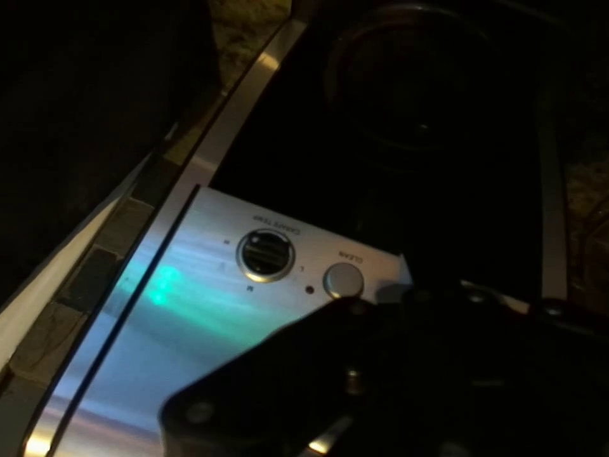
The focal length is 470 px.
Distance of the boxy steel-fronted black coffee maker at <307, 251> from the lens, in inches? 6.5 inches
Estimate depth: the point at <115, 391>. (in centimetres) 14.8 centimetres
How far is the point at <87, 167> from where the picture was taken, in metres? 0.350 metres
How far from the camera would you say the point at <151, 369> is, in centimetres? 14.9 centimetres
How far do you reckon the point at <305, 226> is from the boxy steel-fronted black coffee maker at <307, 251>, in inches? 0.4 inches
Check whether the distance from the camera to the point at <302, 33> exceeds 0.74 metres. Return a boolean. False
